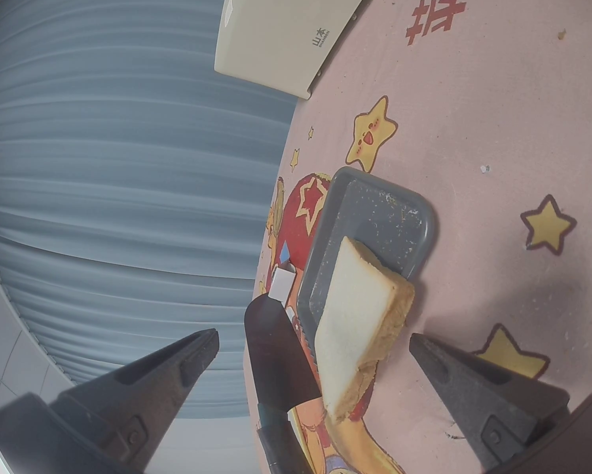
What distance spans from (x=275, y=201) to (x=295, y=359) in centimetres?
30.3

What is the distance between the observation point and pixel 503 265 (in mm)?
55

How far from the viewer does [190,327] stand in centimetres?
128.7

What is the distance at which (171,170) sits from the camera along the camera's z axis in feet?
2.596

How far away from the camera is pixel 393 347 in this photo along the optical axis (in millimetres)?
102

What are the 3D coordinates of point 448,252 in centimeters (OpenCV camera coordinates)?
(7.0, 0.7, 7.9)

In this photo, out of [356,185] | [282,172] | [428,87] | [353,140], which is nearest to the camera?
[428,87]

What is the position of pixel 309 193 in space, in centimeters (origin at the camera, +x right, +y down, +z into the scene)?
(1.6, -5.5, 25.2)

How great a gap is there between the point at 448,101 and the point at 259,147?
85.2 centimetres

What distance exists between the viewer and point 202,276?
1075mm

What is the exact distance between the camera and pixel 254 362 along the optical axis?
0.598 feet

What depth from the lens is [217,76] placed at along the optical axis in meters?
0.656

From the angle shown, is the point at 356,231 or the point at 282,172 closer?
the point at 356,231

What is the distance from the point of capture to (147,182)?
786 mm

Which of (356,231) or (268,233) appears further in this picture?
(268,233)

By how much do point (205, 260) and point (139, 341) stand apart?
3.262ft

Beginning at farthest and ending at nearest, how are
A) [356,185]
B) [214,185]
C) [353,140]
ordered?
[214,185] → [353,140] → [356,185]

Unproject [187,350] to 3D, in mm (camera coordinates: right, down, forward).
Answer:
(-46, 47, 75)

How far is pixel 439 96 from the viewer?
0.274ft

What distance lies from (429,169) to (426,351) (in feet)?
0.297

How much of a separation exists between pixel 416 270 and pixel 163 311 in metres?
1.470

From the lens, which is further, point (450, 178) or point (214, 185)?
point (214, 185)

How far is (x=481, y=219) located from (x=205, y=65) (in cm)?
96.1
